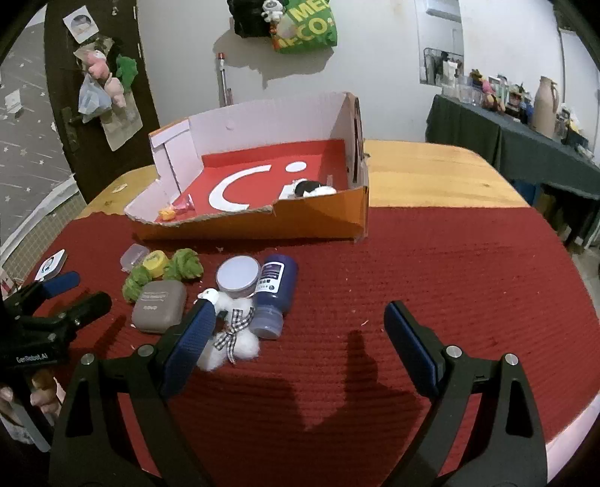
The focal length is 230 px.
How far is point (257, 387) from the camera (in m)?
0.12
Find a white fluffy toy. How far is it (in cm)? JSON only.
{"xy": [236, 342], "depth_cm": 13.7}
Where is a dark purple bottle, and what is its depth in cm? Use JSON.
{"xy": [276, 286], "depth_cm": 15.2}
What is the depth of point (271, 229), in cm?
20.5
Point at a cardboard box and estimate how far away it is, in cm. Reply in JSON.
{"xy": [236, 158], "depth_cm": 35.1}
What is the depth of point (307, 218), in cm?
19.4
